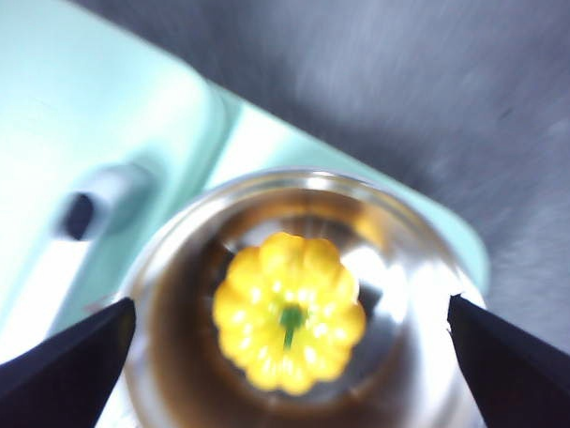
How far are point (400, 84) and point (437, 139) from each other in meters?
0.048

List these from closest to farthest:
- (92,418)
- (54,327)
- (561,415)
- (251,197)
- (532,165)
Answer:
(561,415) → (92,418) → (251,197) → (54,327) → (532,165)

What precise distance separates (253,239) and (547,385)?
16.3cm

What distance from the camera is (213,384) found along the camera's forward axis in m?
0.223

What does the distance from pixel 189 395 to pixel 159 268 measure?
0.232 ft

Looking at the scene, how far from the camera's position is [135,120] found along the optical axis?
0.226m

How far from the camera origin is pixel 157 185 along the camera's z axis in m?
0.228

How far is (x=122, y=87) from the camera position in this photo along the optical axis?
22.6cm

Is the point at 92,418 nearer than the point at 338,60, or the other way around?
the point at 92,418

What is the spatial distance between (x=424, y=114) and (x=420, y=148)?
2.4 cm

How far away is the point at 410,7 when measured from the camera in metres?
0.302

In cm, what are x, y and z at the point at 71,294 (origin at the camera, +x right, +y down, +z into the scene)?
(-10.1, 3.8, 20.4)

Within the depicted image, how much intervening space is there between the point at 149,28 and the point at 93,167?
0.141m

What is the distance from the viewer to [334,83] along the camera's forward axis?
308 mm

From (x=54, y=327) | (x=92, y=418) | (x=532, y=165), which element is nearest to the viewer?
(x=92, y=418)

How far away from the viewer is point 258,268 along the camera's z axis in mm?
212

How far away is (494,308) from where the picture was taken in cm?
30.9

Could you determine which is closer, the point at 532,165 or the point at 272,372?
the point at 272,372

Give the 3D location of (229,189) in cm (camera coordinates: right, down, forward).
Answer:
(-2.2, -1.0, 16.9)

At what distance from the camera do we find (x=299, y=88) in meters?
0.310

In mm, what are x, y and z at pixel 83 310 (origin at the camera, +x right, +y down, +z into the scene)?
(-108, 52, 232)

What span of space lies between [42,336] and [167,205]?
3.36 inches

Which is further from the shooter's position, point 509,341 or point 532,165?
point 532,165
